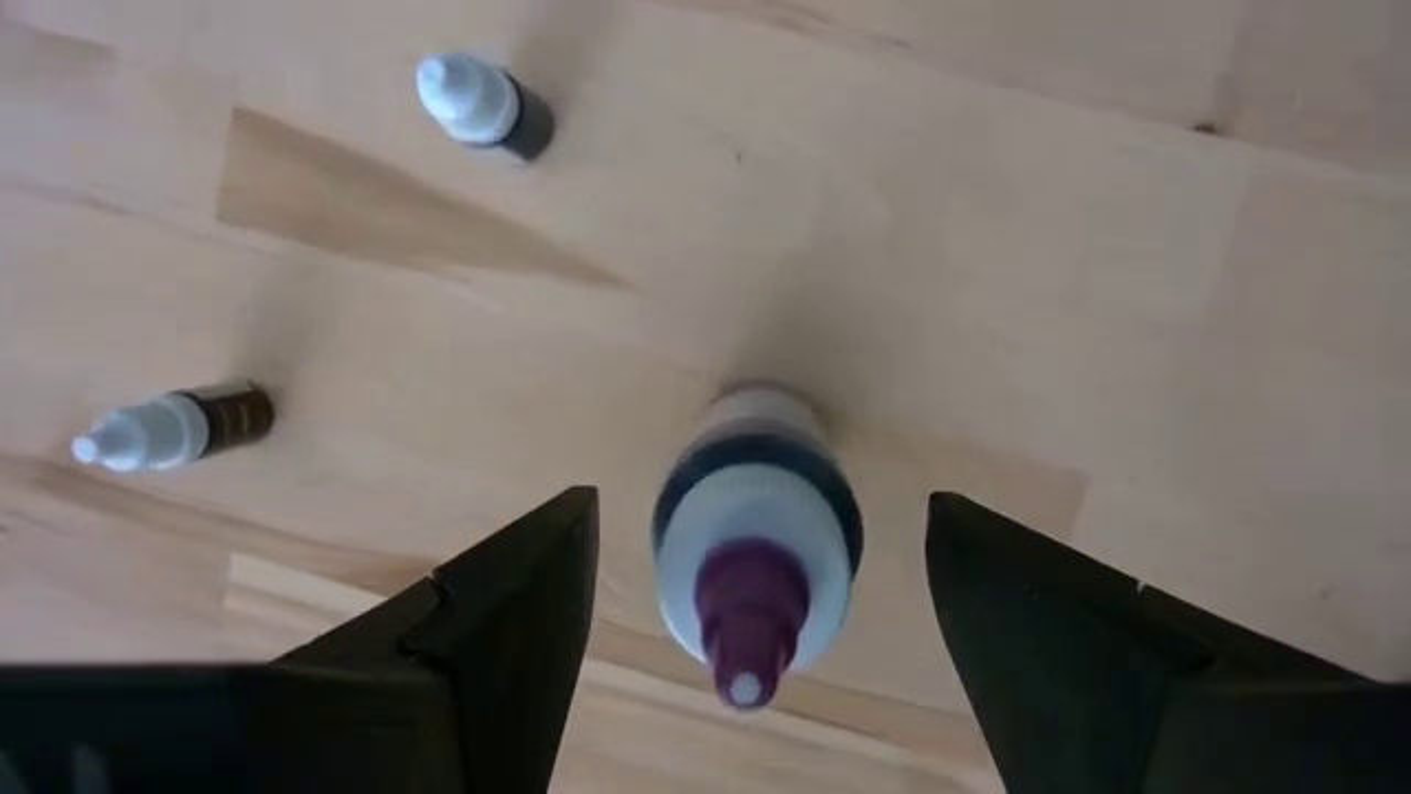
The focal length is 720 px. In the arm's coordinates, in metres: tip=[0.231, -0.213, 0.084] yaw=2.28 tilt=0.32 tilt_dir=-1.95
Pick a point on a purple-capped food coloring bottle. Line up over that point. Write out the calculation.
Purple-capped food coloring bottle: at (755, 554)
Where the gripper would land: (777, 528)
Gap right in the picture ~ -0.001 m
Gap up in the picture ~ 0.000 m
Picture right, in the arm's axes = (cos(yaw), sin(yaw)) = (cos(2.28), sin(2.28)) = (-0.651, 0.759)
Picture up, in the arm's axes = (-sin(yaw), cos(yaw)) = (-0.759, -0.651)
Move = gap right * picture right + gap up * picture up = -0.001 * (-0.651, 0.759) + 0.000 * (-0.759, -0.651) = (0.001, -0.001) m
New position = tip + move = (0.231, -0.213) + (0.001, -0.001) = (0.232, -0.214) m
Length of the move = sqrt(0.001**2 + (-0.001)**2) = 0.001 m
Lined up already (within 0.02 m)? 0.001 < 0.02, so yes
